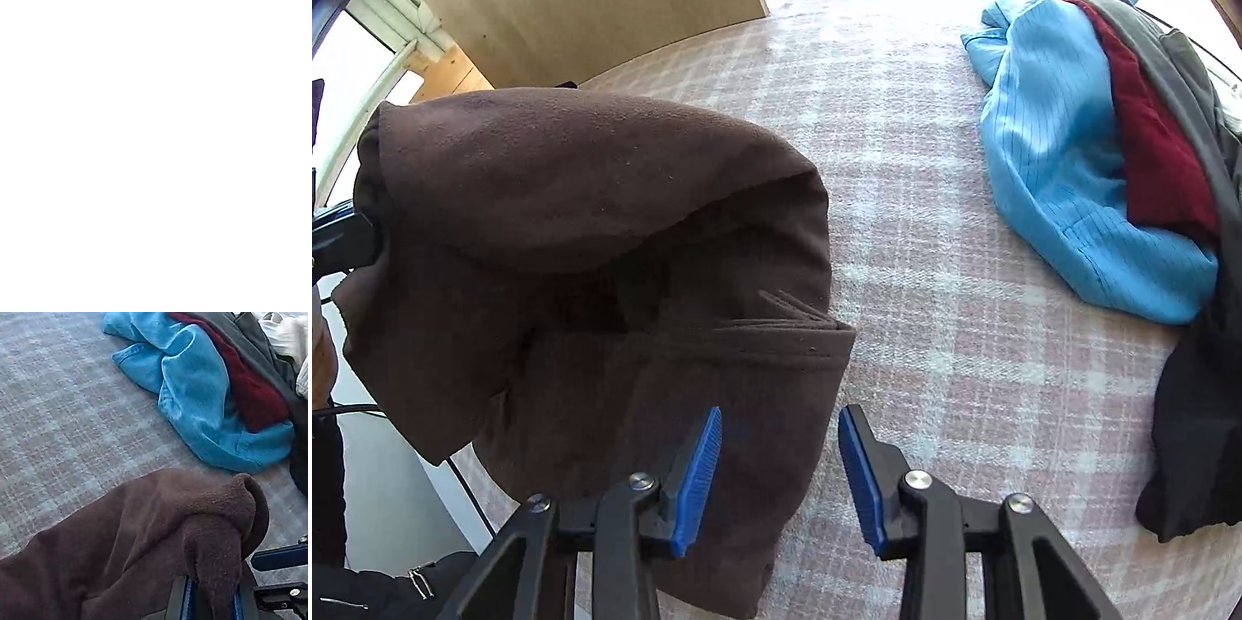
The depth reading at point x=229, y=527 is 12.4 centimetres.
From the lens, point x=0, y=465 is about 29.3 centimetres away.
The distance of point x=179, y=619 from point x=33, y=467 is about 24.6 centimetres.
